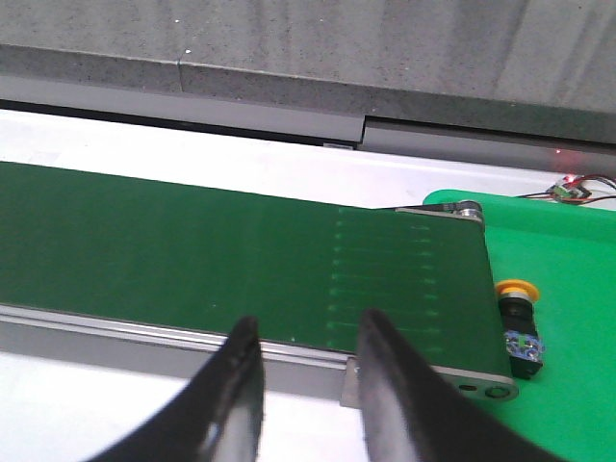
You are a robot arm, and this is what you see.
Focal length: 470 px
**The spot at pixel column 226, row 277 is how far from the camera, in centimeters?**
~36.1 cm.

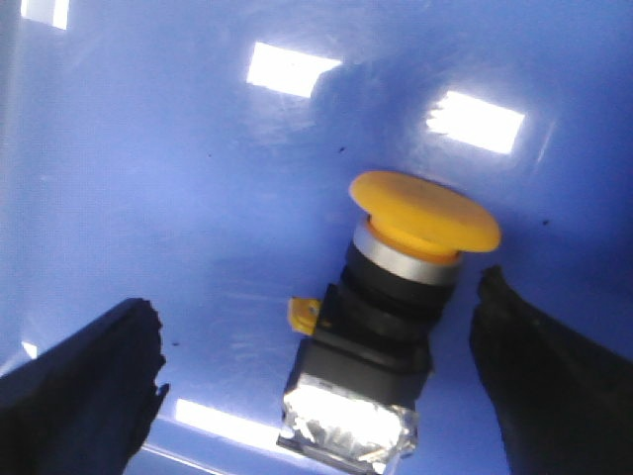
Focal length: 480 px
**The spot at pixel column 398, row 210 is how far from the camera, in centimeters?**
~11.3 cm.

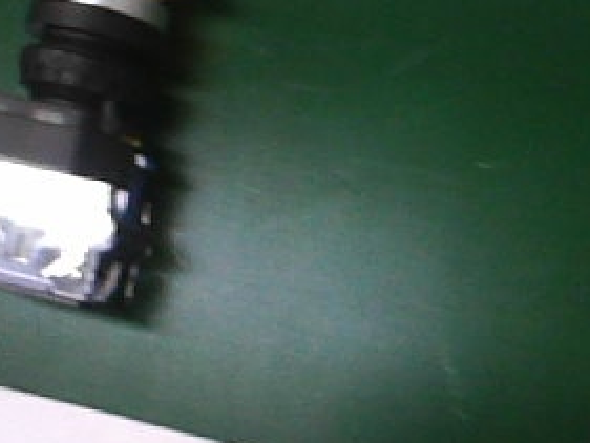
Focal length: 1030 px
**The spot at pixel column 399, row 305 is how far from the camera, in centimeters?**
~21.9 cm.

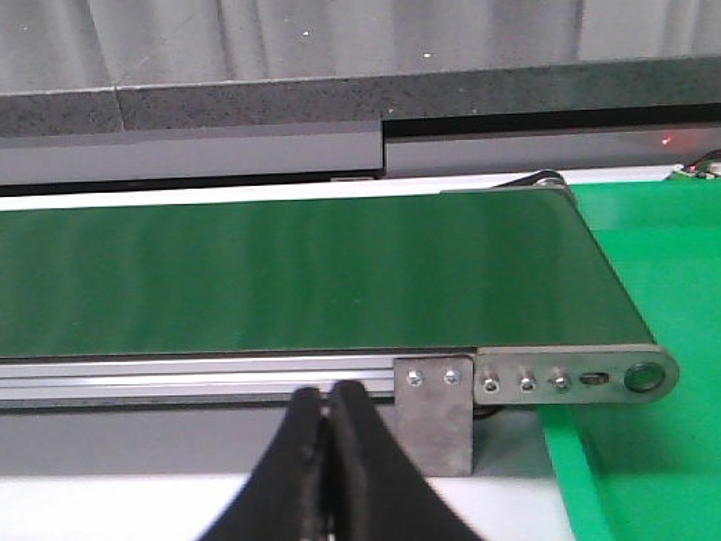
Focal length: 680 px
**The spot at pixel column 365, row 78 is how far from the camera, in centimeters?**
~54.9 cm.

